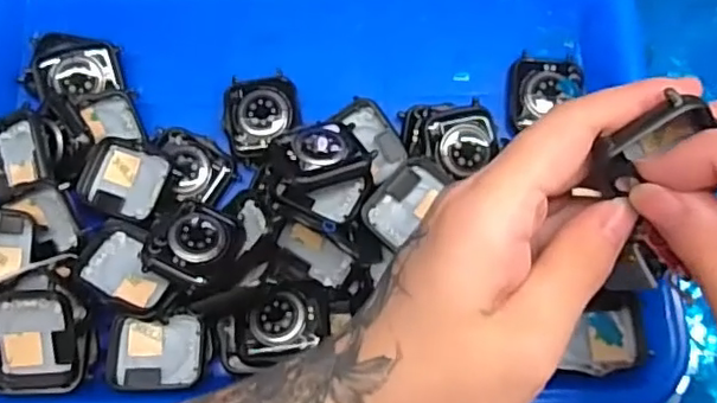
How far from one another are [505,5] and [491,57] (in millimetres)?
29

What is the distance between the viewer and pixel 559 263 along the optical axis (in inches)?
8.62

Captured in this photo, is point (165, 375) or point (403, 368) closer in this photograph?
point (403, 368)

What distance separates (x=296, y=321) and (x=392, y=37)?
6.36 inches

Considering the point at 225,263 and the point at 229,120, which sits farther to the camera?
the point at 229,120

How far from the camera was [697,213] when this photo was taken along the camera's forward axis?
210 mm

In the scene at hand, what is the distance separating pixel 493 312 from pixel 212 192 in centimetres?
17.2

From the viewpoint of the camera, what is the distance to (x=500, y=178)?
0.208 metres

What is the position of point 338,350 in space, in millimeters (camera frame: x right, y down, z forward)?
(-7, 49, 230)

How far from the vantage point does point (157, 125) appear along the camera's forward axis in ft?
1.128

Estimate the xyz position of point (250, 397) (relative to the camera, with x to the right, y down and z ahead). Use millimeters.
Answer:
(-36, 65, 229)

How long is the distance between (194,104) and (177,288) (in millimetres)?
102

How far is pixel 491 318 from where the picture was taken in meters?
0.206

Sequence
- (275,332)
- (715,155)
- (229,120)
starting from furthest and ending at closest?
1. (229,120)
2. (275,332)
3. (715,155)

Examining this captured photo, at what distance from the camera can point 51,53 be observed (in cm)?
33.6

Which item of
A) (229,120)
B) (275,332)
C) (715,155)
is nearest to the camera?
(715,155)

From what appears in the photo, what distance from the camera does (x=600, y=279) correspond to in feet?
0.735

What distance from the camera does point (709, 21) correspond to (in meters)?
0.379

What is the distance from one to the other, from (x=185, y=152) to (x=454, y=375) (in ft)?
0.611

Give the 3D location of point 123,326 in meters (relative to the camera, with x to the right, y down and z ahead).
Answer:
(-0.108, 0.058, 0.314)

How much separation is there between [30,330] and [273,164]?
13.1cm

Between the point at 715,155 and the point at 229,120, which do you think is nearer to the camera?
the point at 715,155

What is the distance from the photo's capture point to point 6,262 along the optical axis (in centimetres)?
31.0
